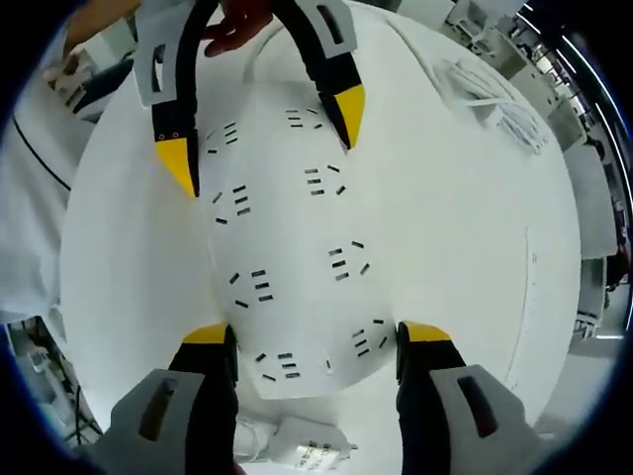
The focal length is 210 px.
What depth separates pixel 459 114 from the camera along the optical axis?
169 millimetres

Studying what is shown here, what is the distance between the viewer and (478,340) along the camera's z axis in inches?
5.33

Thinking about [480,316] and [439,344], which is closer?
[439,344]

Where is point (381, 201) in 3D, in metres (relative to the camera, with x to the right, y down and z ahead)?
(0.045, -0.025, 0.139)

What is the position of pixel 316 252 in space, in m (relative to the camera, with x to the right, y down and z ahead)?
(0.000, 0.008, 0.103)

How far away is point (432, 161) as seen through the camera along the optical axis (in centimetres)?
15.1

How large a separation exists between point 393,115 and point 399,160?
0.159ft

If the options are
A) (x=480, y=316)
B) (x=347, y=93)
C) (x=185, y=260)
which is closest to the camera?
(x=347, y=93)

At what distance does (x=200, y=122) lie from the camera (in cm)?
13.2

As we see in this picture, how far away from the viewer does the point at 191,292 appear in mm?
116

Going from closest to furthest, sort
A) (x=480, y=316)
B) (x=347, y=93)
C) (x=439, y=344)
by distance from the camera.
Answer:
(x=439, y=344) < (x=347, y=93) < (x=480, y=316)

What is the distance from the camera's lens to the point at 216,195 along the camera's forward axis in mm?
106

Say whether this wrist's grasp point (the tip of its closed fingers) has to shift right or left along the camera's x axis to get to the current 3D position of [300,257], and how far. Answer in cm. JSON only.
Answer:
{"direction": "left", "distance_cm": 1.9}

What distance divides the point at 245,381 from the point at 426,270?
0.494ft

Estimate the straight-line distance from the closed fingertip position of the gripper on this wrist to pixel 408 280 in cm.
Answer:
5.9

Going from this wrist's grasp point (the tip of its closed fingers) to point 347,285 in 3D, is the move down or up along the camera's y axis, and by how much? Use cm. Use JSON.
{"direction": "up", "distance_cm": 3.1}

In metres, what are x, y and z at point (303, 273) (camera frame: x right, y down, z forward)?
(-0.007, 0.018, 0.100)

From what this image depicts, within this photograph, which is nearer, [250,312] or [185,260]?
[250,312]

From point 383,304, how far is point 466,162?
0.16 meters

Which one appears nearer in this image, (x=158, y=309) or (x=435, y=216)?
(x=158, y=309)

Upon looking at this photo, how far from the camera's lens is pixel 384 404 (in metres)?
0.12

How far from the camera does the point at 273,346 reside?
3.74 inches

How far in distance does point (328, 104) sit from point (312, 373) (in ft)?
0.49

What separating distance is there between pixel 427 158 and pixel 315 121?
0.10 meters

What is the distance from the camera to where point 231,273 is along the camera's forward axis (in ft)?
0.33

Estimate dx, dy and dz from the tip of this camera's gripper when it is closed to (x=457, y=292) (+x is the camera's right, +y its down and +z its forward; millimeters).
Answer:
(103, -10, 10)

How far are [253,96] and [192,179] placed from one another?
0.224 ft
